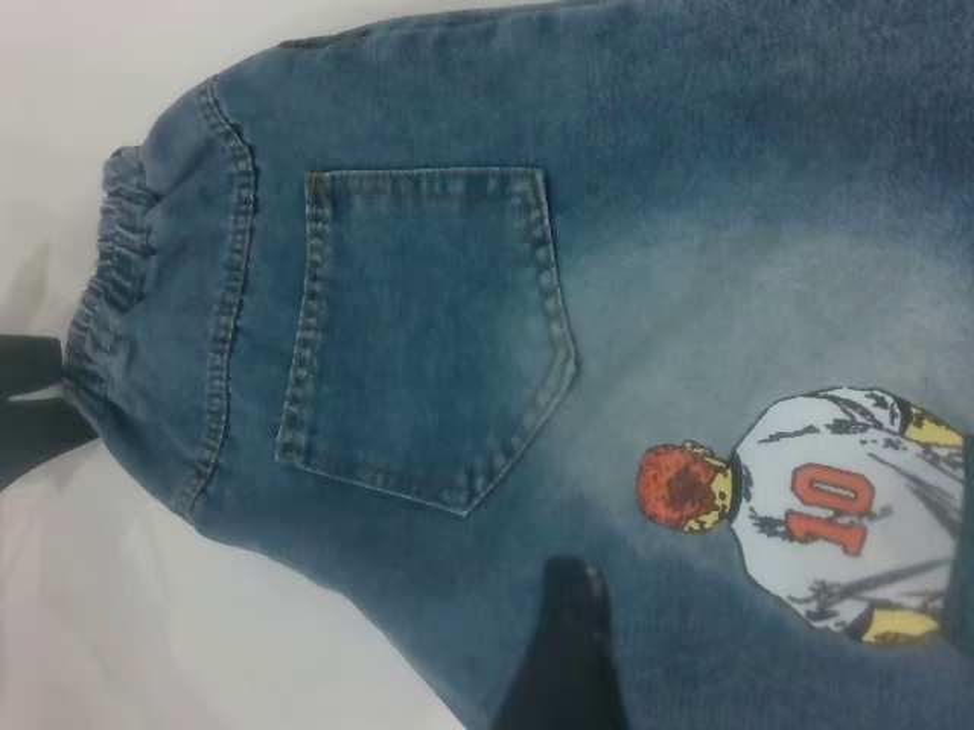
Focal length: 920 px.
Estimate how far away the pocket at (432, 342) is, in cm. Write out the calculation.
True size ≈ 12.2 cm
Endpoints: (415, 499), (452, 169)
Size in pixels = √((452 - 415)² + (499 - 169)²) = 332 px
Distance = focal length × true size / size in pixels = 920 × 12.2 / 332 = 33.8 cm
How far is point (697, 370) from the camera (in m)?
0.279
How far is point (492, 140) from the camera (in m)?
0.332
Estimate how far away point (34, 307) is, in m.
0.531
